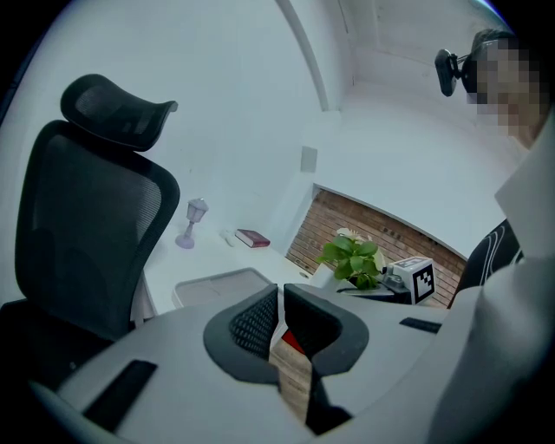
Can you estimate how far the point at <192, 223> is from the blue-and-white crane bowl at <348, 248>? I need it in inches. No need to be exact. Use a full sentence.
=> I can't answer that: there isn't a blue-and-white crane bowl in the photo.
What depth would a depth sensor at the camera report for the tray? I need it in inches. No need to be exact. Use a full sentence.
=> Looking through the camera, the tray is about 12 inches away.
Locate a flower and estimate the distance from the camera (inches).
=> <355, 259>, 6 inches
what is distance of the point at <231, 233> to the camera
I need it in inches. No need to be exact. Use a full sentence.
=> Seen from the camera, the point at <231, 233> lies at a depth of 31 inches.
